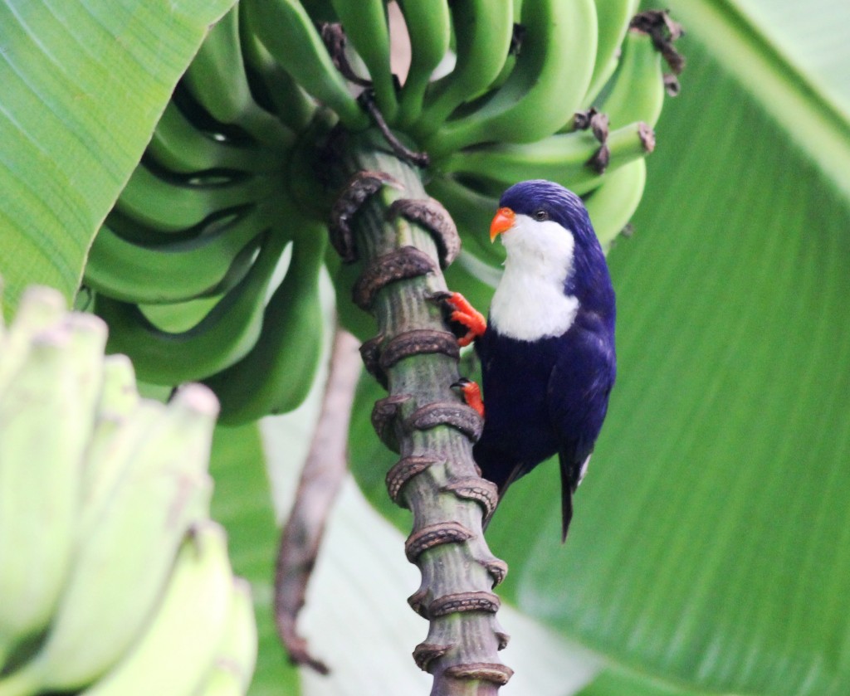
- What is the true 3D distance from the bird @ <543, 340> to the green banana @ <129, 543>?
- roughly 15.5 inches
- What is the true 3D distance from the surface at <505, 321> to the surface at <112, 137>?
- roughly 10.4 inches
- What is the true 3D distance from the surface at <100, 51> to the surface at <154, 564>?
- roughly 8.9 inches
- How far is the green banana @ <129, 543> from me, looking through this camera?
- Roughly 19.5 inches.
- the depth at the bird?
- About 33.8 inches.
- Next: depth of the surface at <505, 321> minus depth of the surface at <154, 564>.
- It's 13.4 inches farther away.
